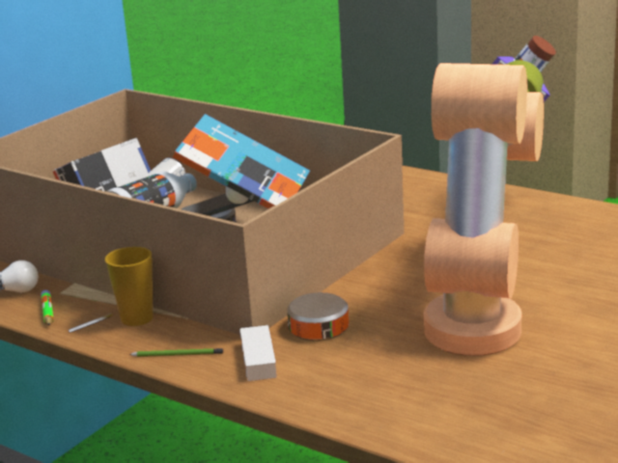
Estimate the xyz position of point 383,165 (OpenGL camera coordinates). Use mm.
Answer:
(116, 103, -1784)

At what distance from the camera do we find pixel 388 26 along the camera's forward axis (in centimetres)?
284.6

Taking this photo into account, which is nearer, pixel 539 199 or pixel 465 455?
pixel 465 455

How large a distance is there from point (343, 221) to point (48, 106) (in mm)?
872

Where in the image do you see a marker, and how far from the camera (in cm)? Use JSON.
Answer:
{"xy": [46, 307], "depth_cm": 168.6}

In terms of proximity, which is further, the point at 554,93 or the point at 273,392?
the point at 554,93

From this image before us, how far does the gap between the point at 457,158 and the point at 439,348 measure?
0.840 feet

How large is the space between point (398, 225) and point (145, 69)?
374.5cm

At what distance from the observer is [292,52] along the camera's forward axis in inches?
217.80

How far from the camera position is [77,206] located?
1.708 meters

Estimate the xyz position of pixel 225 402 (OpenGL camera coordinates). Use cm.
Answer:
(-10.5, -21.6, -144.6)

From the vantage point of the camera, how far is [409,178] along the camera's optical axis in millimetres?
2098

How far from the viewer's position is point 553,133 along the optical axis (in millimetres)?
3372

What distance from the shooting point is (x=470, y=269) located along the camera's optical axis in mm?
1473

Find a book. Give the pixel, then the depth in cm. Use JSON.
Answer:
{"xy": [240, 163], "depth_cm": 180.8}

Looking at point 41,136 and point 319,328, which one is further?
point 41,136

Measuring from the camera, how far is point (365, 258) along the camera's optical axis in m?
1.793

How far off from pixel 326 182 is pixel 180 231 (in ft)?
0.743

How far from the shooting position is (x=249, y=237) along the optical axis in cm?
153.5
